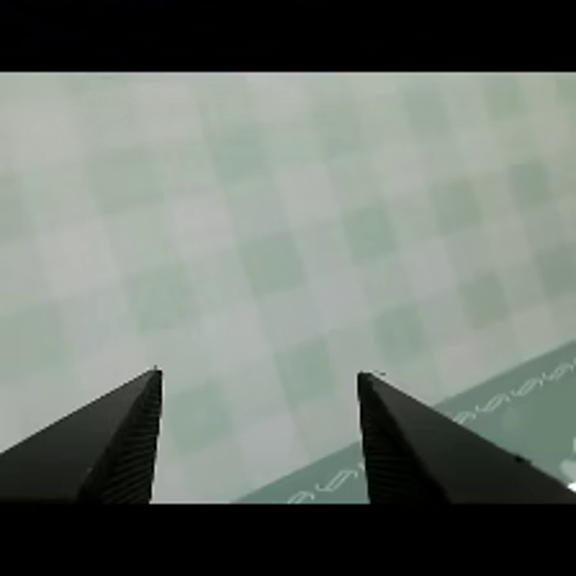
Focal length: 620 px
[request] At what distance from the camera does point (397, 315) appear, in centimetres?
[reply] 43.4 cm
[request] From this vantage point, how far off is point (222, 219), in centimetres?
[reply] 39.3 cm
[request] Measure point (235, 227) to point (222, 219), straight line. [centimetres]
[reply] 1.0 cm
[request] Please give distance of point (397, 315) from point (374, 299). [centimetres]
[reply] 2.1 cm
